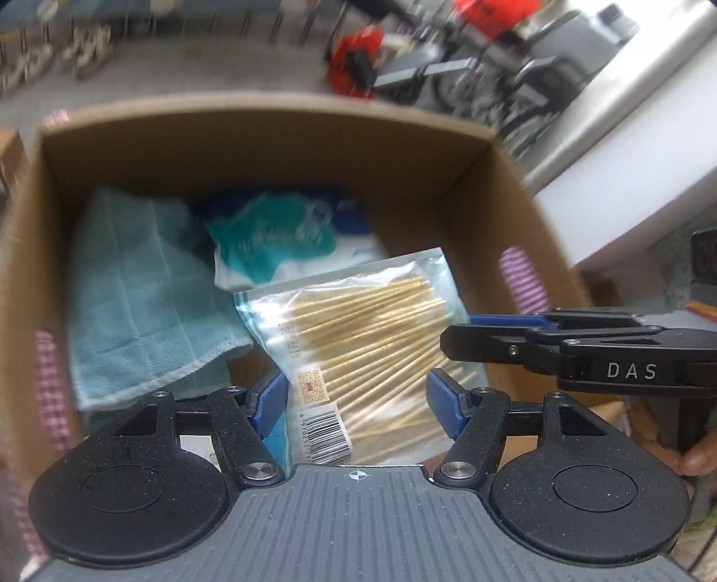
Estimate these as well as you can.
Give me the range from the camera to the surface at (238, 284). Approximately 6.7 inches.
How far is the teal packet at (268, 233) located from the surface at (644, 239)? ~43.0 inches
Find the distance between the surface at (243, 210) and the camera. Its depth is about 7.7 inches.
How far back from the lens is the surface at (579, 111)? About 29.8 inches.
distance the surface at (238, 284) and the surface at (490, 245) Roughly 9.3 inches in a straight line.
